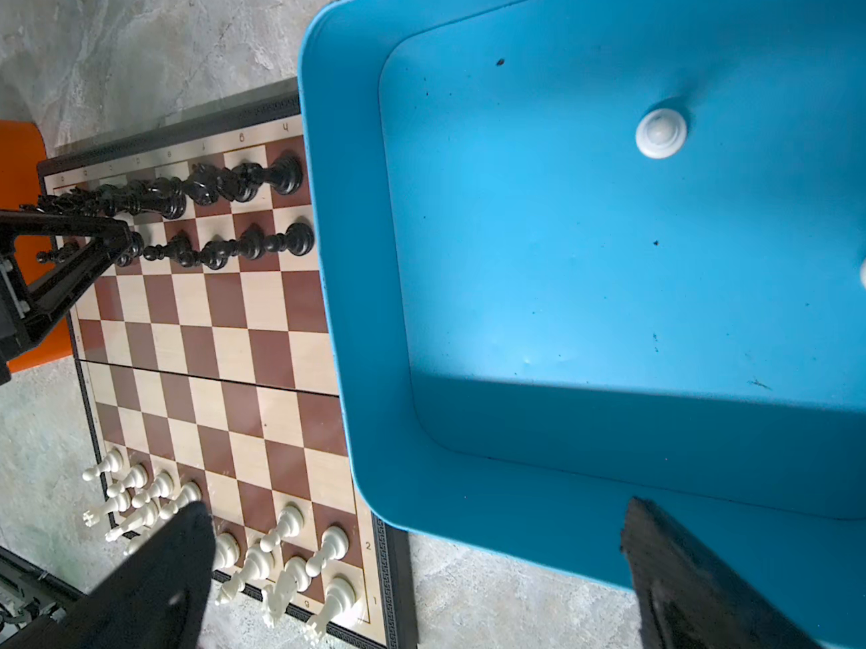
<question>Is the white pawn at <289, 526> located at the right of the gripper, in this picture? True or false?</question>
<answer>False.</answer>
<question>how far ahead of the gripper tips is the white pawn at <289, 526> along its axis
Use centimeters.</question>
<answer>Estimated 11.4 centimeters.</answer>
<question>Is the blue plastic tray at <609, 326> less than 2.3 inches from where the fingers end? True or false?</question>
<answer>False.</answer>
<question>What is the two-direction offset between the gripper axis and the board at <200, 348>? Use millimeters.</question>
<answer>The in-plane displacement from the gripper axis to the board at <200, 348> amounts to 132 millimeters to the left and 81 millimeters down.</answer>
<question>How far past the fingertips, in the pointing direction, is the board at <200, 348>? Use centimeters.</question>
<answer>17.0 centimeters forward.</answer>
